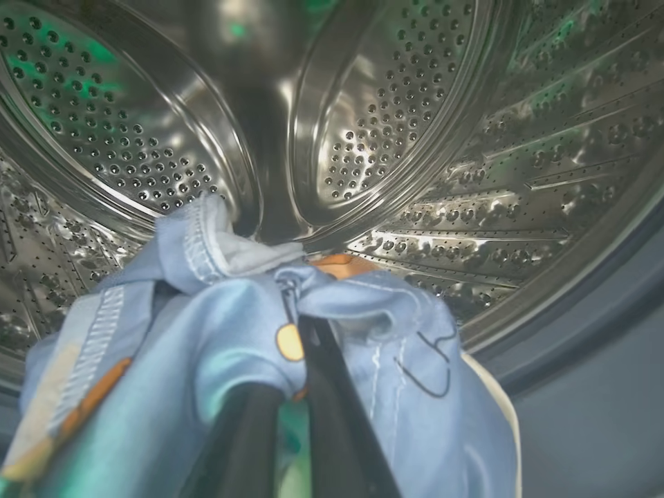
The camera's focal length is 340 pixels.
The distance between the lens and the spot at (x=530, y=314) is 0.17 meters.
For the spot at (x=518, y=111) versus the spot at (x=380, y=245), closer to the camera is the spot at (x=518, y=111).
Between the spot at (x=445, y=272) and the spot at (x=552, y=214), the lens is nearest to the spot at (x=552, y=214).
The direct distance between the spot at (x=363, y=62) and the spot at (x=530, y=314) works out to 0.25 meters.
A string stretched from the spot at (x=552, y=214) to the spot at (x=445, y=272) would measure 0.10 meters.
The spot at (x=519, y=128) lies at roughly 0.30 meters from the camera.
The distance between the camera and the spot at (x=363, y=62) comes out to 0.31 meters.
